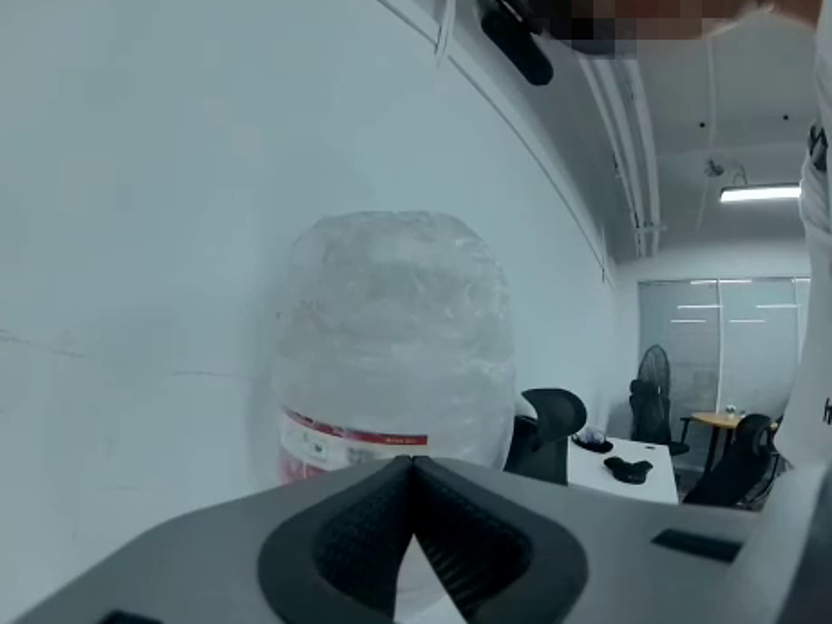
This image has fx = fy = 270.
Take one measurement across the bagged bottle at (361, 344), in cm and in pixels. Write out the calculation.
Physical size ~ 20.6 cm
Opposite edges: (275, 350), (510, 336)
Apparent size = sqrt((510 - 275)**2 + (350 - 336)**2) = 235 px
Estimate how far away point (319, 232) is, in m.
0.21
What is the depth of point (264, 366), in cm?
33.8
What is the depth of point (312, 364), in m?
0.20
